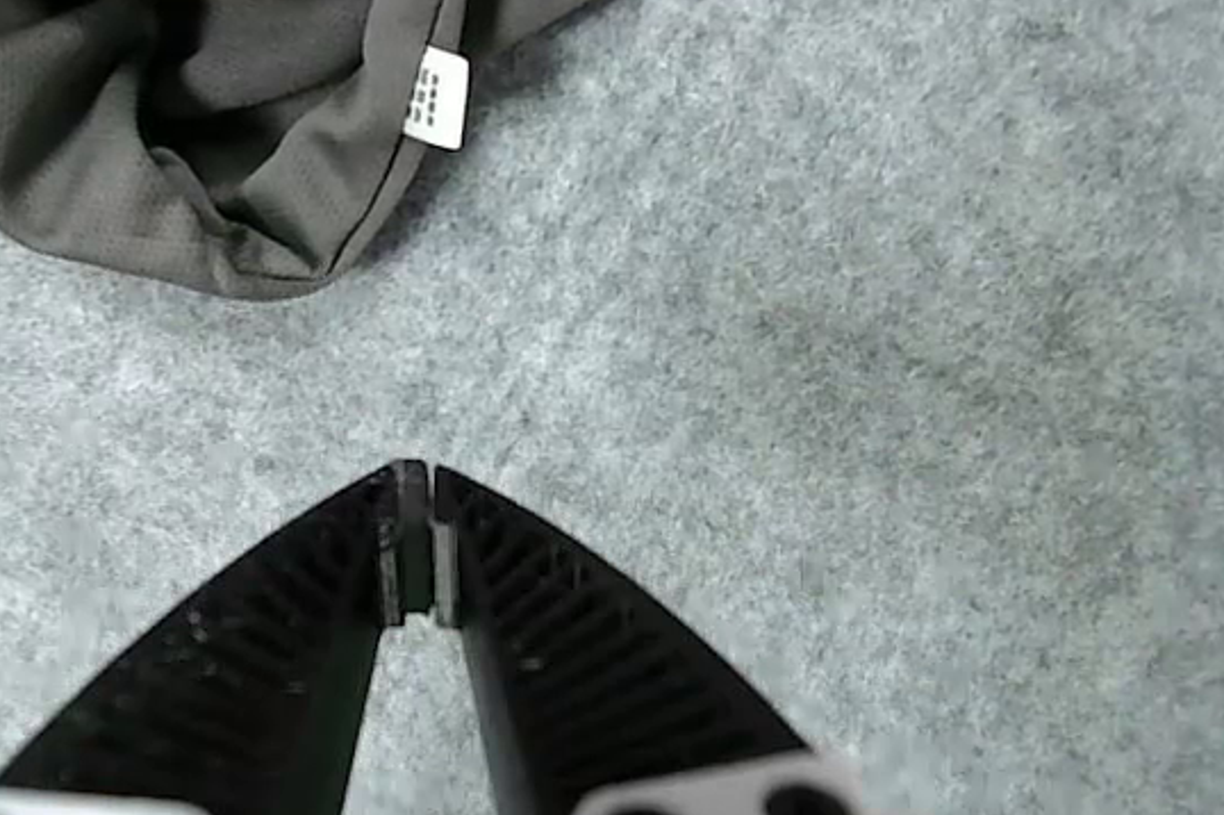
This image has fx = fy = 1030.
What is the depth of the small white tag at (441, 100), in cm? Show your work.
Actual size ≈ 1.5 cm
Endpoints: (429, 145), (454, 55)
Apparent size = √((454 − 429)² + (145 − 55)²) = 93 px
Depth = focal length × actual size / apparent size = 1030 × 1.5 / 93 = 16.6 cm
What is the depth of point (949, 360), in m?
0.205
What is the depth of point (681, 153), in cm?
19.9
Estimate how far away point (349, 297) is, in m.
0.208
